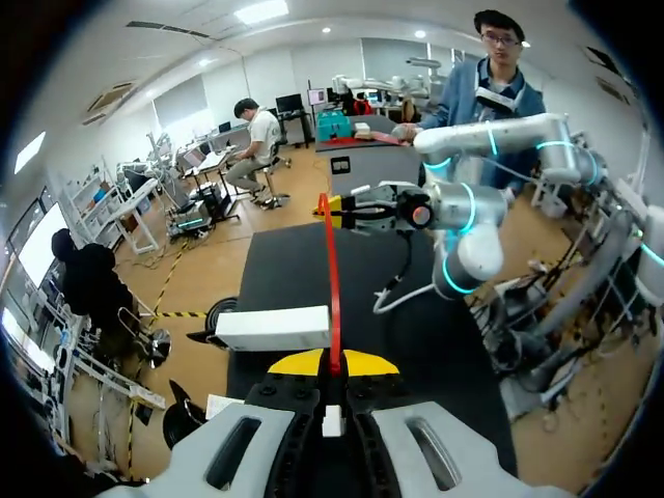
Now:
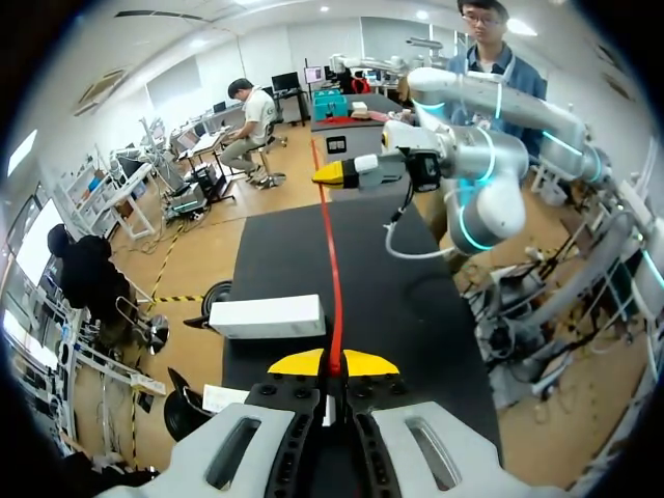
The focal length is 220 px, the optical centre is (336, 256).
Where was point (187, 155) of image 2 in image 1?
[193, 172]
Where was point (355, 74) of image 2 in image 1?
[357, 95]
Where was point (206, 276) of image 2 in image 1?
[210, 293]
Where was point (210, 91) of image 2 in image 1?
[215, 111]
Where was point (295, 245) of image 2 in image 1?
[301, 260]
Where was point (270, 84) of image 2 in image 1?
[274, 105]
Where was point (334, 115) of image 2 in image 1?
[338, 136]
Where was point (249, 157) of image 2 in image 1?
[254, 177]
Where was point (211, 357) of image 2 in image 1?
[213, 374]
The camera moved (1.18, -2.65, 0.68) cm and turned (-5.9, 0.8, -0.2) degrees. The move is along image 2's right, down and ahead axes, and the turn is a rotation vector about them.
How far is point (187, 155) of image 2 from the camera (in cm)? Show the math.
Same point in image 1: (193, 172)
Lens distortion: too large to triangulate
Depth ≈ 178.3 cm
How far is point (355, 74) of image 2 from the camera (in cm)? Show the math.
Same point in image 1: (357, 95)
Lens distortion: too large to triangulate
Depth ≈ 284.2 cm
